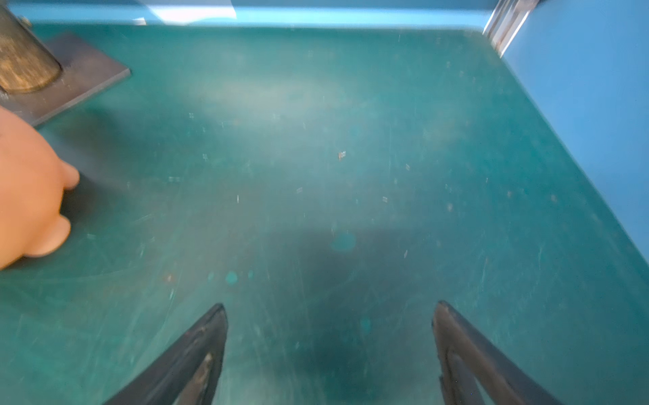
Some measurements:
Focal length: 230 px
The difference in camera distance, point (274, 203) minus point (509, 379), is 0.138 m.
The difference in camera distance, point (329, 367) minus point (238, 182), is -0.065 m.
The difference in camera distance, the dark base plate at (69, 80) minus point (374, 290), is 0.098 m.
